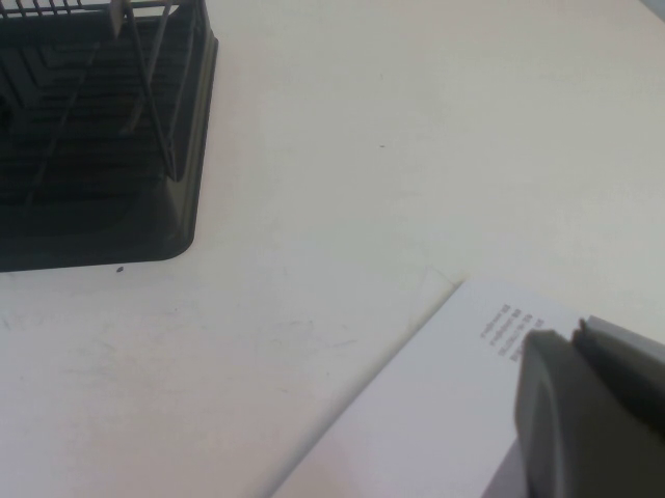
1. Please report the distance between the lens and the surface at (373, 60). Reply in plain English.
Approximately 497 mm.
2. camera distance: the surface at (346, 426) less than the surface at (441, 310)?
Yes.
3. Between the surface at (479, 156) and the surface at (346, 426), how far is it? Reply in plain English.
Around 220 mm.
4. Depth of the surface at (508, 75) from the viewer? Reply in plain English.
Roughly 473 mm from the viewpoint.
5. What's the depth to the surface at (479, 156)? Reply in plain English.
Roughly 396 mm.
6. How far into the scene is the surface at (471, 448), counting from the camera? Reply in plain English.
Roughly 234 mm.
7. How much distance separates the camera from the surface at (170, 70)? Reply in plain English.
It's 436 mm away.
